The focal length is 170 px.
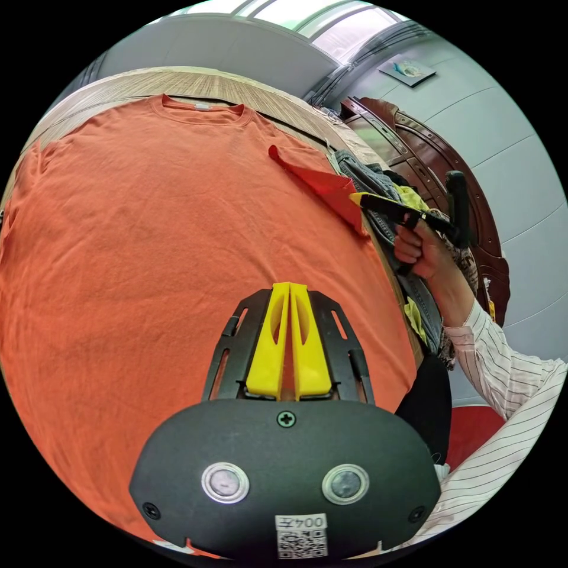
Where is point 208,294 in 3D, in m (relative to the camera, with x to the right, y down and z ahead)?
(-0.068, 0.005, 0.137)

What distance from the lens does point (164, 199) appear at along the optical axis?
0.434ft

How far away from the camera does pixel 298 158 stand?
0.293 m

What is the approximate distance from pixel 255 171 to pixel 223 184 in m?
0.072

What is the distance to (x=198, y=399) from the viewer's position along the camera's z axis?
105 millimetres

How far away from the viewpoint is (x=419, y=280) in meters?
0.358

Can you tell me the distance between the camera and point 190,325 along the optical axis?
4.77 inches

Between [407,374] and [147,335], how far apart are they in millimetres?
441

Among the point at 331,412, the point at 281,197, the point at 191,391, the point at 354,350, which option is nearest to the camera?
the point at 331,412

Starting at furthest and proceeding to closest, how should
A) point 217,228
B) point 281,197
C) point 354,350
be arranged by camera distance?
point 281,197
point 217,228
point 354,350

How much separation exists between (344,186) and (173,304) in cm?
30.8

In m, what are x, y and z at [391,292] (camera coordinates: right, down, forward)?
(0.237, 0.007, 0.334)

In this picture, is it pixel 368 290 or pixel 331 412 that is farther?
pixel 368 290

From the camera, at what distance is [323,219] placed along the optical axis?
0.275 meters

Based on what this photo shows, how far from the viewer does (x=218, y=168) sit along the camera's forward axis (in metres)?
0.181

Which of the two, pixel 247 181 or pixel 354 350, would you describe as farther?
pixel 247 181

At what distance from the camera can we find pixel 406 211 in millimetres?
193

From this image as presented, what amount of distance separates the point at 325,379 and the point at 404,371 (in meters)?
0.336

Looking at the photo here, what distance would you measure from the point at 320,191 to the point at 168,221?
25.9cm

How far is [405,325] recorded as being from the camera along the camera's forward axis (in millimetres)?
345

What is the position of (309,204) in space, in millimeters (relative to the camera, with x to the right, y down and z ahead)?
(39, -147, 265)

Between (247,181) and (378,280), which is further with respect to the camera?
(378,280)

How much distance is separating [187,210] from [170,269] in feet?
0.224
